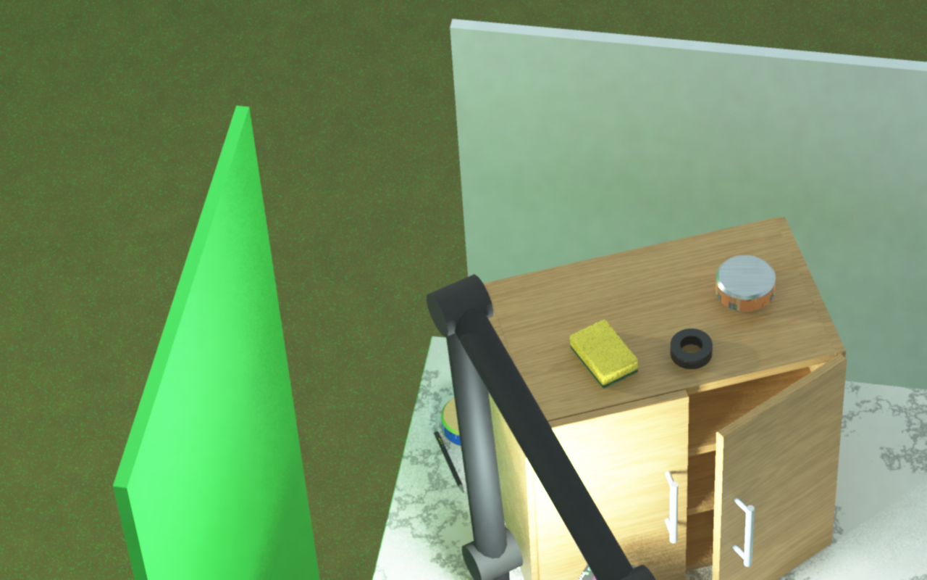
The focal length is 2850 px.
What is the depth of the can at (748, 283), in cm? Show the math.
Real span ≈ 8.4 cm
Endpoints: (715, 283), (775, 283)
Span in pixels = 775 - 715 = 60 px
Depth = focal length · real span / span in pixels = 2850 · 8.4 / 60 = 399.0 cm
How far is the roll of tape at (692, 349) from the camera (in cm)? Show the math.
Real span ≈ 5.9 cm
Endpoints: (670, 349), (712, 349)
Span in pixels = 712 - 670 = 42 px
Depth = focal length · real span / span in pixels = 2850 · 5.9 / 42 = 400.4 cm
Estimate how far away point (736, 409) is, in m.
4.15
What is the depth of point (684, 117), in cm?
464.3
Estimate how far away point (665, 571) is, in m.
4.29
